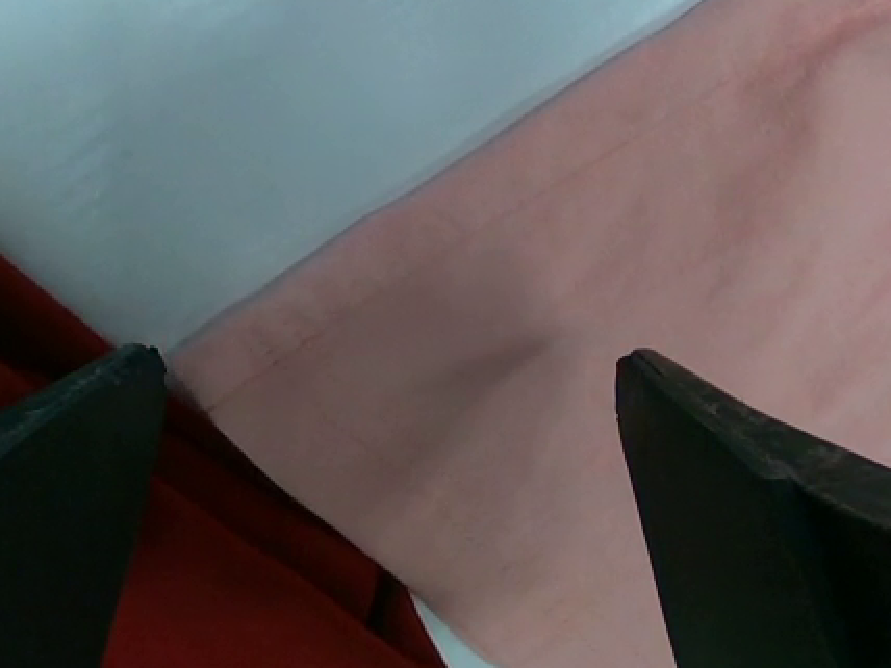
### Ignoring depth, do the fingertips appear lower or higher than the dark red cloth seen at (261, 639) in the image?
higher

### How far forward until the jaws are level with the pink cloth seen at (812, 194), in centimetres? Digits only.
3.2

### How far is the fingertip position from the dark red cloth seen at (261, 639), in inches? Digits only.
2.5

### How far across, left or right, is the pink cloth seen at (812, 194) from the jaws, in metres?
right: 0.084

